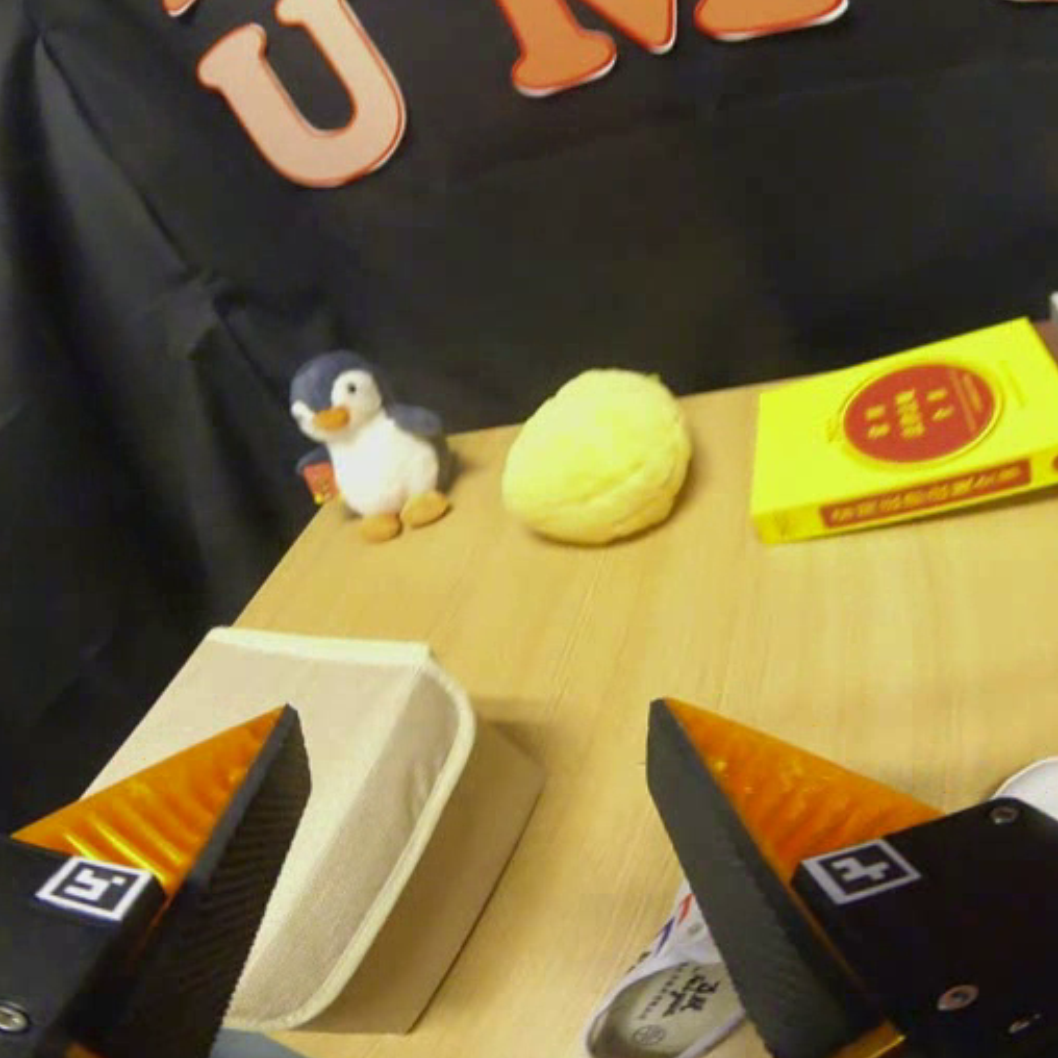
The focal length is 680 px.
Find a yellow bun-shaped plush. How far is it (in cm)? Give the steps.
Pixel: (598, 448)
Edges: (514, 442), (686, 471)
Span in the image = √((686 - 514)² + (471 - 442)²) = 174 px
Real span ≈ 15.2 cm
Distance = focal length × real span / span in the image = 680 × 15.2 / 174 = 59.4 cm
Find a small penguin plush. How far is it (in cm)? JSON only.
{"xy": [386, 438], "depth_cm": 73.8}
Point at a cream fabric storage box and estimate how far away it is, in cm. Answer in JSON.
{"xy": [421, 782], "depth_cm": 28.5}
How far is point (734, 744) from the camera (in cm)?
11.7
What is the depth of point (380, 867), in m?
0.249
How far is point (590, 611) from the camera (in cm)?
54.1
